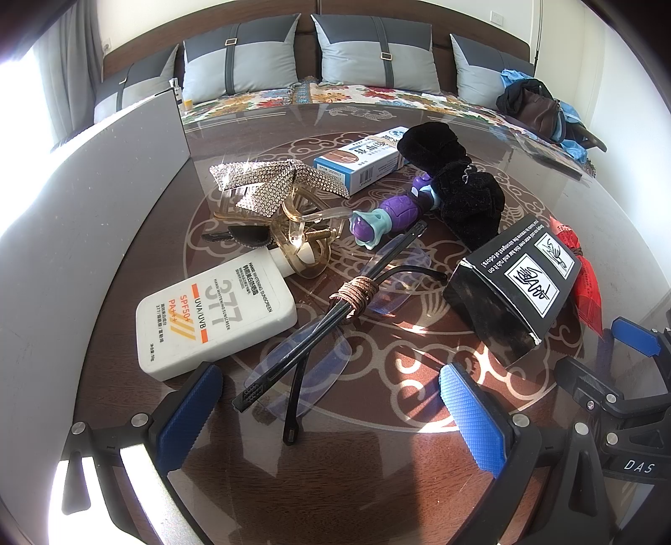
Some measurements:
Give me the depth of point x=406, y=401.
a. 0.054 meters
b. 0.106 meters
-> b. 0.106 meters
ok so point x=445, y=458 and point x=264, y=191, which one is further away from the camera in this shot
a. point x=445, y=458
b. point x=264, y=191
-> b. point x=264, y=191
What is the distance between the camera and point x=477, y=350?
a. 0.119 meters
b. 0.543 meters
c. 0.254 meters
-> a. 0.119 meters
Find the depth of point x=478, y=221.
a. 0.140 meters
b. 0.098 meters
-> a. 0.140 meters
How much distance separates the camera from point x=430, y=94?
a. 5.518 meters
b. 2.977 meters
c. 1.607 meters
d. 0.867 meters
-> d. 0.867 meters
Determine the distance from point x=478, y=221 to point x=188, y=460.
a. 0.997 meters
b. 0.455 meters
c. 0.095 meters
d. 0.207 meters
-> d. 0.207 meters
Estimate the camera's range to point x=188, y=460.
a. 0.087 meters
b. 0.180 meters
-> a. 0.087 meters
